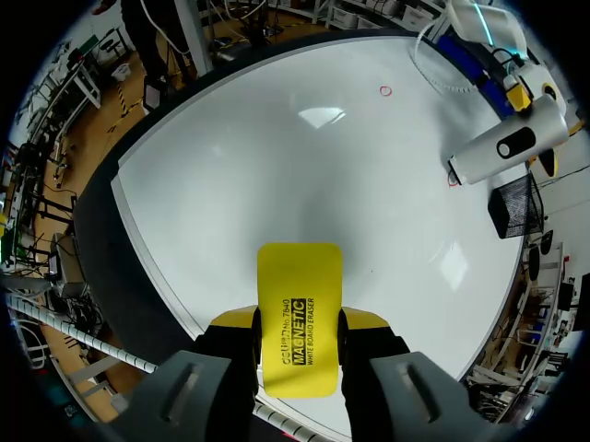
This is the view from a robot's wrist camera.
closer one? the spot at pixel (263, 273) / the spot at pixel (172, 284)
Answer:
That would be the spot at pixel (263, 273).
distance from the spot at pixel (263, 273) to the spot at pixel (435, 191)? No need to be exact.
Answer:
Estimated: 221 mm.
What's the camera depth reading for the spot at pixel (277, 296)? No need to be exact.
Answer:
96 mm from the camera.
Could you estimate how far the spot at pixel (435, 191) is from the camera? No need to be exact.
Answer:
Depth: 196 mm.
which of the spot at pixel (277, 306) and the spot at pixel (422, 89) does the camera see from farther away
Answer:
My answer is the spot at pixel (422, 89).
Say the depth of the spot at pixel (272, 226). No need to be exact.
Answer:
I'd say 173 mm.
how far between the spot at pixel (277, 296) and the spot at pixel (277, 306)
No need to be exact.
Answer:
About 5 mm, straight-line.
